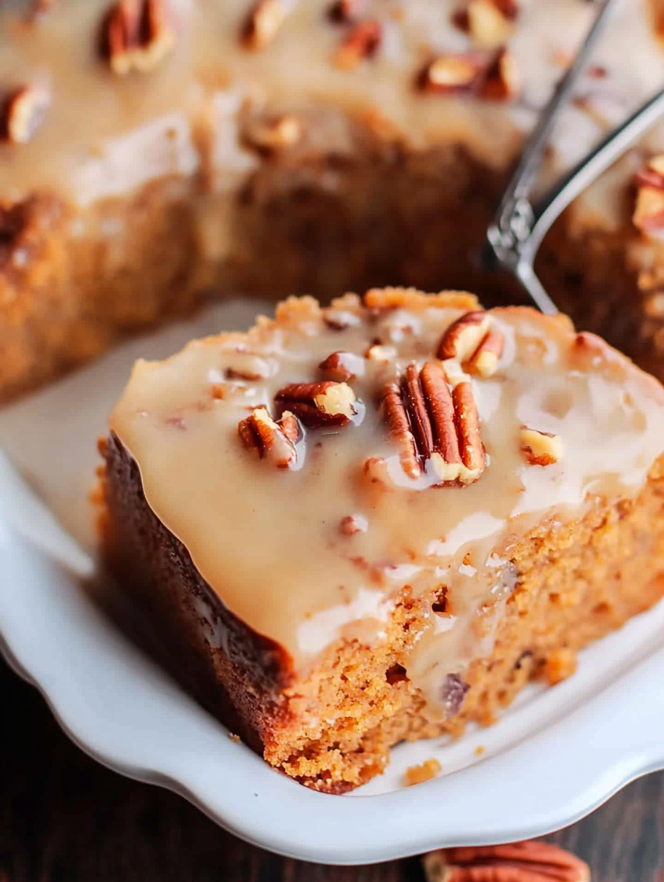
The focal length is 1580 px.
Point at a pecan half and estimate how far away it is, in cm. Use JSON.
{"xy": [435, 425], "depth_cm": 26.8}
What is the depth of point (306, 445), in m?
0.269
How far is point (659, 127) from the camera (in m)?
0.329
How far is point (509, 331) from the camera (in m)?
0.290
